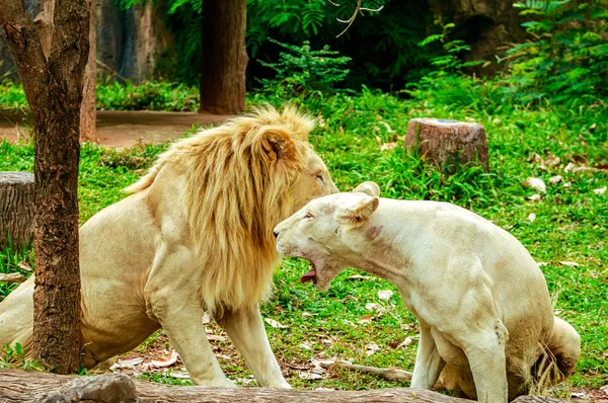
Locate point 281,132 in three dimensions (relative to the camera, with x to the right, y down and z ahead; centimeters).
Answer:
(-11, -35, 895)

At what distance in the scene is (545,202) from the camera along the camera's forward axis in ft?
54.4

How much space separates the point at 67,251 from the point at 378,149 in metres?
10.3

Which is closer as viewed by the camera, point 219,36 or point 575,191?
point 575,191

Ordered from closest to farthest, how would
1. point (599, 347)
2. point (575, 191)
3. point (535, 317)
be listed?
point (535, 317) → point (599, 347) → point (575, 191)

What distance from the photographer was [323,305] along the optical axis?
12531 millimetres

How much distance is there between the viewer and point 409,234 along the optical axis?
26.0ft

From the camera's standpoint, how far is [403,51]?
95.5 feet

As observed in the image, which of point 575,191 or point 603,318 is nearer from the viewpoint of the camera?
point 603,318

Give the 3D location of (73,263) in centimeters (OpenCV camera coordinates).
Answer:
(-107, 29, 828)

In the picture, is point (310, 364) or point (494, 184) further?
point (494, 184)

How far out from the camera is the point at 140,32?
31422 mm

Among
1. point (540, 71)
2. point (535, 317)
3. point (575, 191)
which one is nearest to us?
point (535, 317)

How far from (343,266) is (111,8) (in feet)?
78.5

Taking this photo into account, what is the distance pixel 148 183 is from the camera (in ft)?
29.8

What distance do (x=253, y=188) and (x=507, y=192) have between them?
8167 mm

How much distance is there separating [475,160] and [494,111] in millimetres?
4941

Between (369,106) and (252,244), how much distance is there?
42.7 feet

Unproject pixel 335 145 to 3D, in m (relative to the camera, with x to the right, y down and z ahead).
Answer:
(0.33, -0.58, 18.42)

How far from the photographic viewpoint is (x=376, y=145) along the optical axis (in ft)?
61.4

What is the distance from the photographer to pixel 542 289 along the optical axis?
27.0 feet

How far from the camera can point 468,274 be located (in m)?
7.62

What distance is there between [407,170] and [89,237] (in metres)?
7.71
